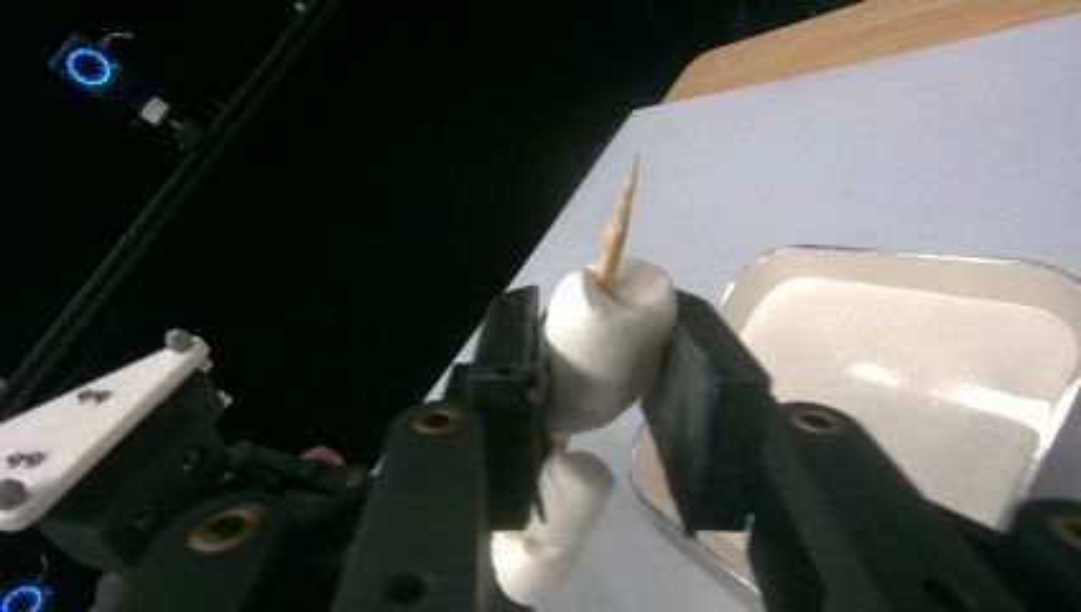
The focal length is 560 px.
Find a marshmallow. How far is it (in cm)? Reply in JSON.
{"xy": [605, 332], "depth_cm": 8.6}
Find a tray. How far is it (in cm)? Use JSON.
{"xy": [924, 340], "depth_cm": 22.5}
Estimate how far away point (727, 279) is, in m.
0.334
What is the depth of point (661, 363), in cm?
9.3
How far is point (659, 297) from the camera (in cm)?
8.9
